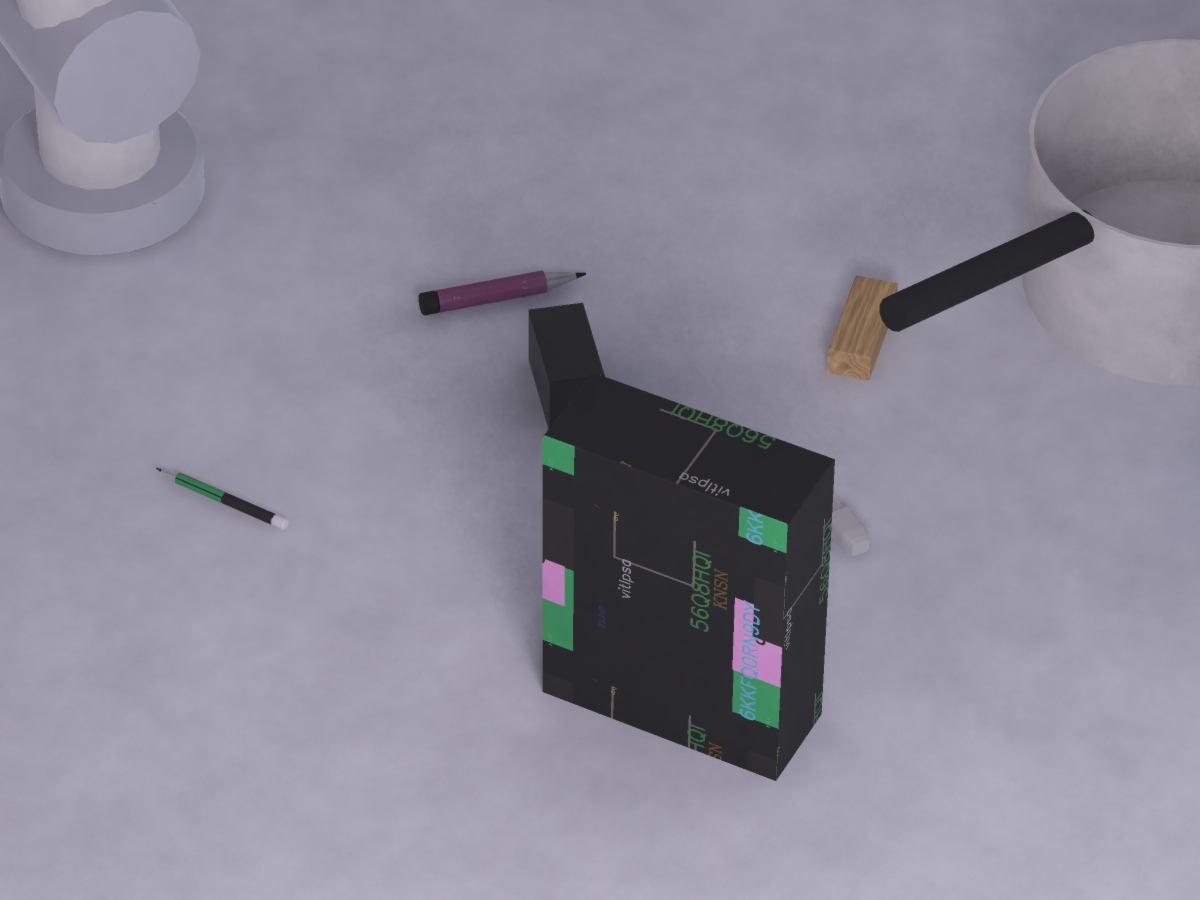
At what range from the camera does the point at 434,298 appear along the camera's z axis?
10.913ft

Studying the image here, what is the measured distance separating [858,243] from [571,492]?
1.561 ft

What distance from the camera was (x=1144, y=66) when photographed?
3365 millimetres

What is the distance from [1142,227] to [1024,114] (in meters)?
0.135

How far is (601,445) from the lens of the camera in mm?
2952

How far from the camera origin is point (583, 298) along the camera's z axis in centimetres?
334.8

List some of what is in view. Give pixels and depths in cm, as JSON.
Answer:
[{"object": "block", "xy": [860, 329], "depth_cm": 329.9}, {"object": "box", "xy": [685, 574], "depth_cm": 297.3}]

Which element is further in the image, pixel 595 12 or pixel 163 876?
pixel 595 12

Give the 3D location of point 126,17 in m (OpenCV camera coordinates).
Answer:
(-0.289, -0.264, 3.260)

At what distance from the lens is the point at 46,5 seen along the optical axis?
326.0 centimetres

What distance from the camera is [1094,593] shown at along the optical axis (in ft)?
10.371

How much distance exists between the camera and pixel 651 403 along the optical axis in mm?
2977

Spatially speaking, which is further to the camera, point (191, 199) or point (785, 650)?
point (191, 199)

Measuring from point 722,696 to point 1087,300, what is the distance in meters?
0.412

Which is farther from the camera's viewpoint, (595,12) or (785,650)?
(595,12)

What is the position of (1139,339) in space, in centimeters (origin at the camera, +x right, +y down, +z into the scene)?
(33.1, -6.8, 327.3)

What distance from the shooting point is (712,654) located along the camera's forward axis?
300.5cm

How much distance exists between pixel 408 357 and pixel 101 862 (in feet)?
1.482
